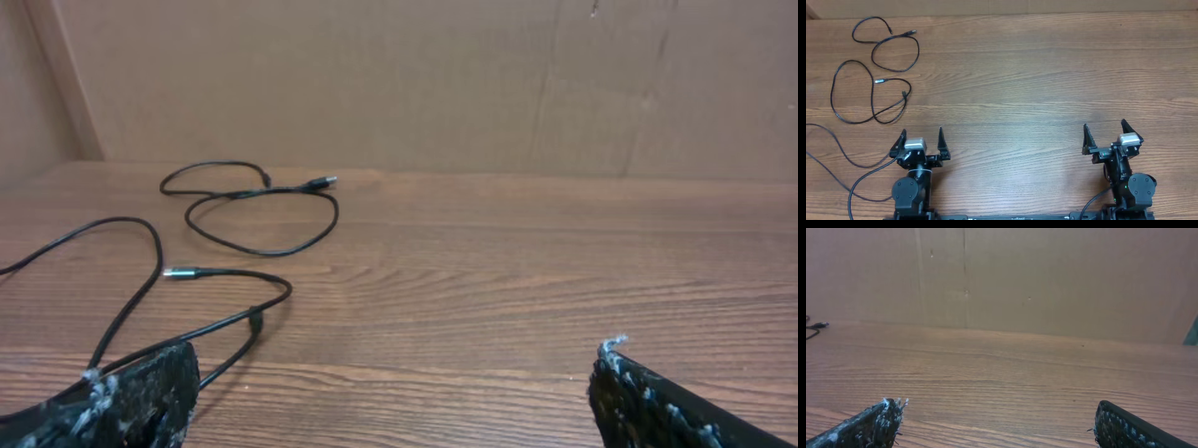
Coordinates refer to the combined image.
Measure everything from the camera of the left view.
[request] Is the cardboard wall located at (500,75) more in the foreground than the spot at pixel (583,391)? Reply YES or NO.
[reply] NO.
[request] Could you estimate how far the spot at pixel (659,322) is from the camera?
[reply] 0.345 metres.
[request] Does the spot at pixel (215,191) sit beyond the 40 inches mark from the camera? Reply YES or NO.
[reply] NO.
